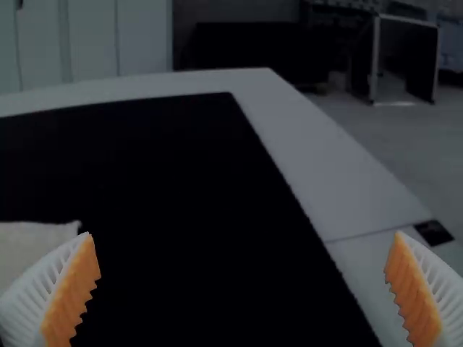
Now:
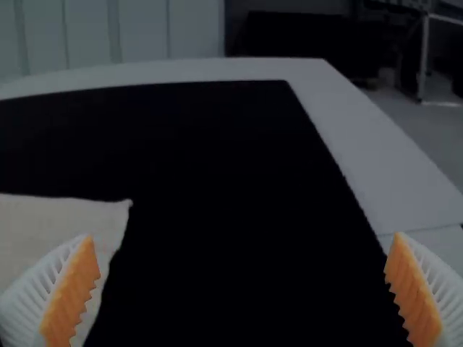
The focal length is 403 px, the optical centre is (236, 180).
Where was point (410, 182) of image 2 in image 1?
[358, 187]
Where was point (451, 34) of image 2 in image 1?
[403, 33]
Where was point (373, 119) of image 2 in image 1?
[319, 126]
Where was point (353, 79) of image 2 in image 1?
[302, 85]
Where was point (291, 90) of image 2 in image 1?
[236, 102]
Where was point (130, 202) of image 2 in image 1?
[79, 222]
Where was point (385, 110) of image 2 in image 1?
[337, 114]
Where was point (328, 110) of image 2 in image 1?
[272, 119]
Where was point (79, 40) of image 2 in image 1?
[31, 60]
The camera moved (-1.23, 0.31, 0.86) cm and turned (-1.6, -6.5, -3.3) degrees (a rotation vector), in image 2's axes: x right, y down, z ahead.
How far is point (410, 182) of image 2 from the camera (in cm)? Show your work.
Same point in image 1: (358, 187)
Lens distortion: too large to triangulate
Depth by eye ≈ 52.9 cm
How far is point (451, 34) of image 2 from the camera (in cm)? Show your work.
Same point in image 1: (403, 33)
Lens distortion: too large to triangulate
Depth by eye ≈ 295.1 cm
